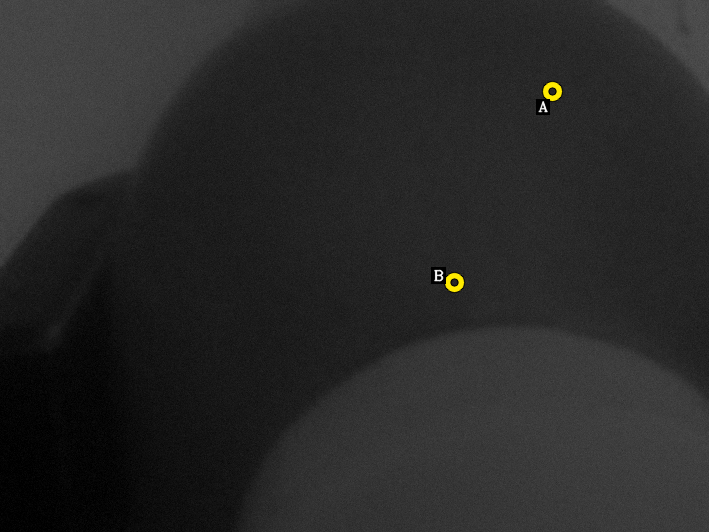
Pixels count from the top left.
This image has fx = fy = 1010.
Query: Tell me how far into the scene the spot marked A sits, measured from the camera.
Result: It's about 8.0 cm away.
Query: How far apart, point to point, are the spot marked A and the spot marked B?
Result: Somewhere around 2.0 cm.
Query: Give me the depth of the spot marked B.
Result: Estimated at 7.1 cm.
